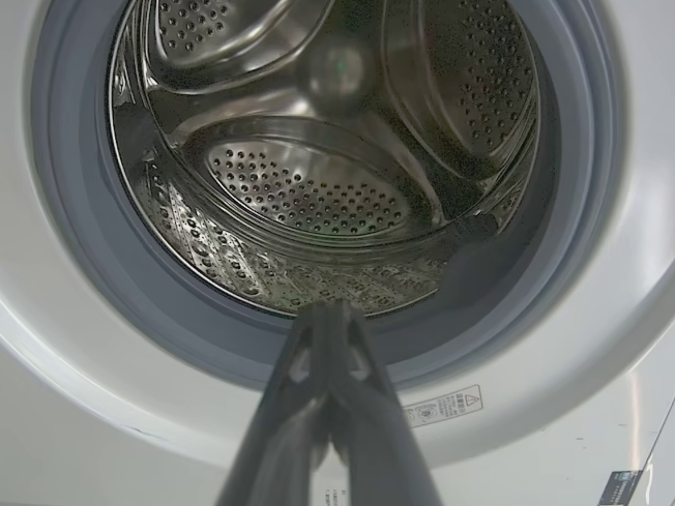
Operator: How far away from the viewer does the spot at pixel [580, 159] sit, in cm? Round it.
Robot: About 29cm
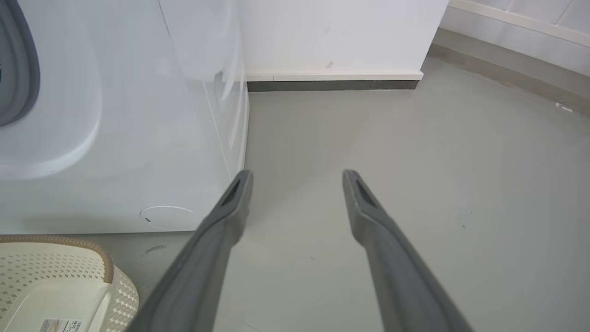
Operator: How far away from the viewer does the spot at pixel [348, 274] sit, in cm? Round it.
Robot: About 47cm
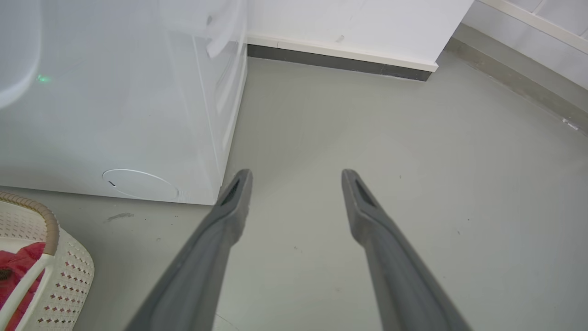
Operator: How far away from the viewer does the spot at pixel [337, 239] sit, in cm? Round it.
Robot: About 46cm
